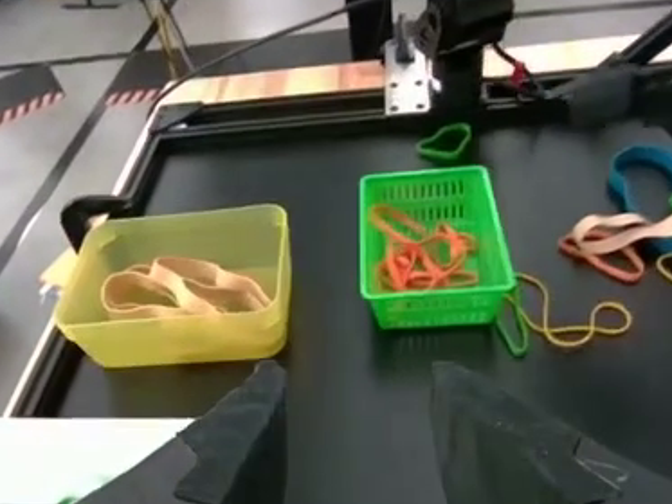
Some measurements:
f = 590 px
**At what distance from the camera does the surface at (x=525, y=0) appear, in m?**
2.942 metres

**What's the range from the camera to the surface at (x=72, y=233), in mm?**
618 millimetres

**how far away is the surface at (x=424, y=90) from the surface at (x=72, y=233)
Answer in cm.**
43.4 centimetres

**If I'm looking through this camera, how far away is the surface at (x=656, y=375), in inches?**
16.7 inches

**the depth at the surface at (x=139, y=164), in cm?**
68.5 centimetres

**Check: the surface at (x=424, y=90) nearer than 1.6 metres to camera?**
Yep

